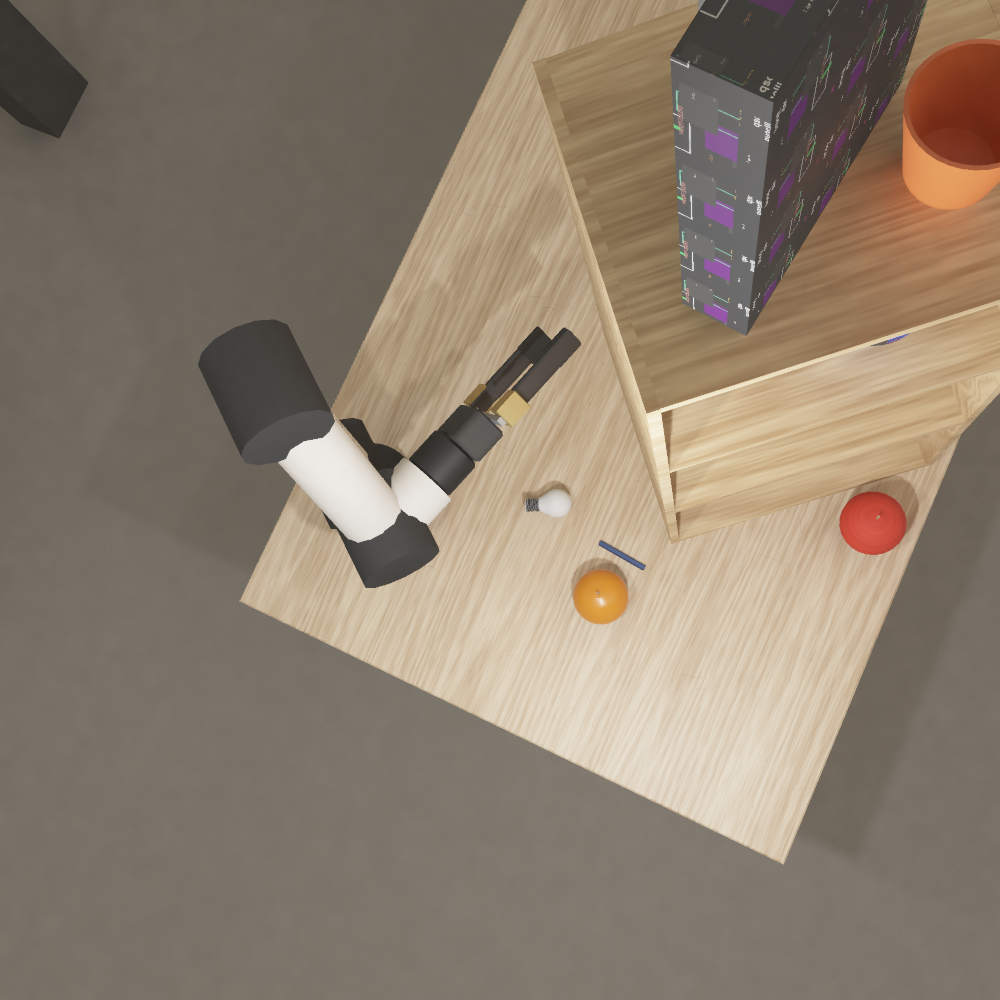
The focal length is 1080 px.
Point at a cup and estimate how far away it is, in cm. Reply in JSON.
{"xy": [953, 125], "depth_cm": 69.6}
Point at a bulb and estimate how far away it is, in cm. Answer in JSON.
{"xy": [550, 503], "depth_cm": 125.8}
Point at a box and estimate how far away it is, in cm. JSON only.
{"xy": [772, 132], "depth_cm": 45.8}
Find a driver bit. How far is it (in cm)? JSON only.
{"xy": [622, 555], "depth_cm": 125.8}
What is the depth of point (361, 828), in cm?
208.9
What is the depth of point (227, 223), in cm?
239.5
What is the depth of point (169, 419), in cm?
233.0
